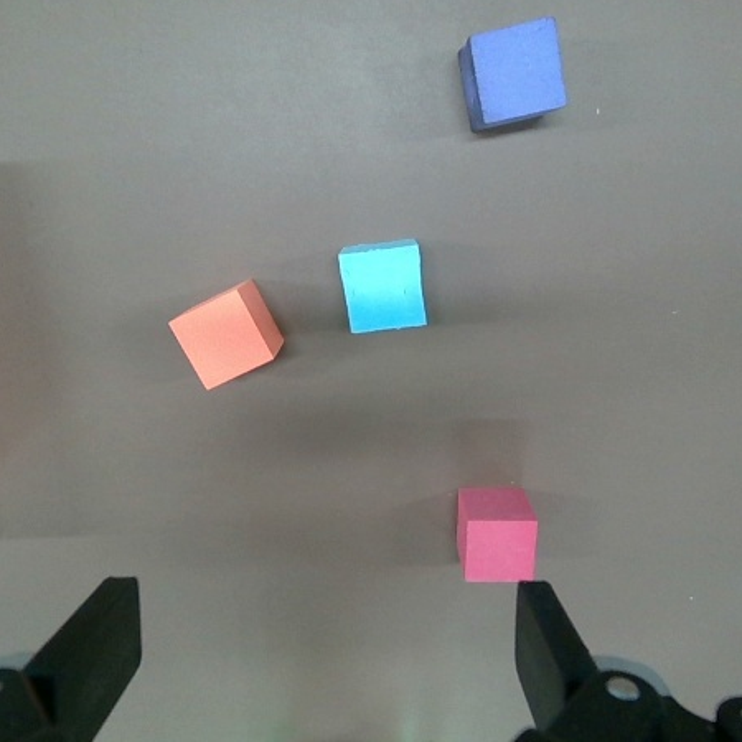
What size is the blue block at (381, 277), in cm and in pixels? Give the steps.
True size ≈ 6.3 cm
Opposite edges: (377, 244), (387, 328)
Apparent size = √((387 - 377)² + (328 - 244)²) = 85 px
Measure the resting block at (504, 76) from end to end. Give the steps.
True size ≈ 6.9 cm
Opposite edges: (464, 86), (562, 62)
Apparent size = √((562 - 464)² + (86 - 62)²) = 101 px
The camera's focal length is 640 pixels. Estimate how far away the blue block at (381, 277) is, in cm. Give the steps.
Depth = focal length × true size / apparent size = 640 × 6.3 / 85 = 47.4 cm
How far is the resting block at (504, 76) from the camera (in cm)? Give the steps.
Depth = focal length × true size / apparent size = 640 × 6.9 / 101 = 43.7 cm
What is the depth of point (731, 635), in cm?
62.4
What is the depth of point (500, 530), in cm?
53.1
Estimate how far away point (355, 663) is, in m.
0.635
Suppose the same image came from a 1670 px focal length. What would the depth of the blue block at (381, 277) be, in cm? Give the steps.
Depth = focal length × true size / apparent size = 1670 × 6.3 / 85 = 123.8 cm
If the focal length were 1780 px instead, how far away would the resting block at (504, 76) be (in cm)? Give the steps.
Depth = focal length × true size / apparent size = 1780 × 6.9 / 101 = 121.6 cm
